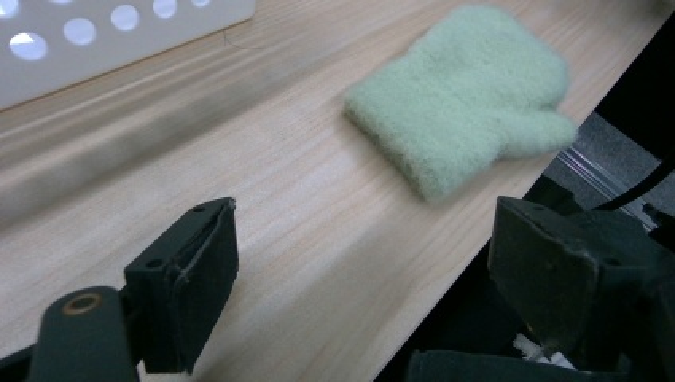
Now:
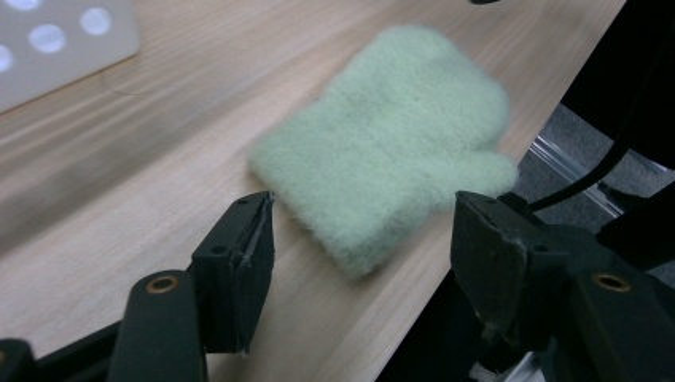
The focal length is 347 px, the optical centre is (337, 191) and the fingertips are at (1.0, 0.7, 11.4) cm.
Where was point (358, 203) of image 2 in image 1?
[441, 135]
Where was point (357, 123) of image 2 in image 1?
[437, 76]
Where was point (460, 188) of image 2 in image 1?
[526, 136]
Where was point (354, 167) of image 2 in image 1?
[436, 110]
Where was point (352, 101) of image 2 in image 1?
[434, 58]
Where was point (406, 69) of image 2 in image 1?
[477, 38]
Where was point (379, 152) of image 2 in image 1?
[456, 100]
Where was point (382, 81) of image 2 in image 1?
[457, 46]
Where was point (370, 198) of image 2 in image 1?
[450, 132]
